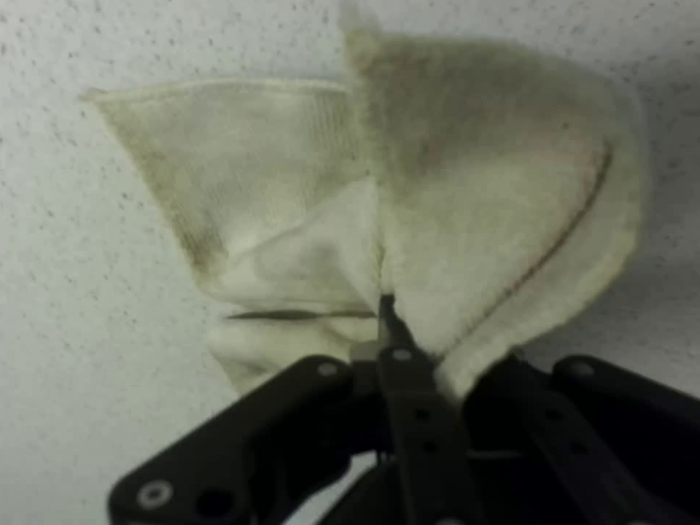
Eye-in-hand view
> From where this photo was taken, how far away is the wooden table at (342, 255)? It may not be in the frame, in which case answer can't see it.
can't see it
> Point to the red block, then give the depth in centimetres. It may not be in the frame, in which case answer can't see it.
can't see it
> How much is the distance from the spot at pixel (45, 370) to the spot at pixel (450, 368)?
23.5 cm.
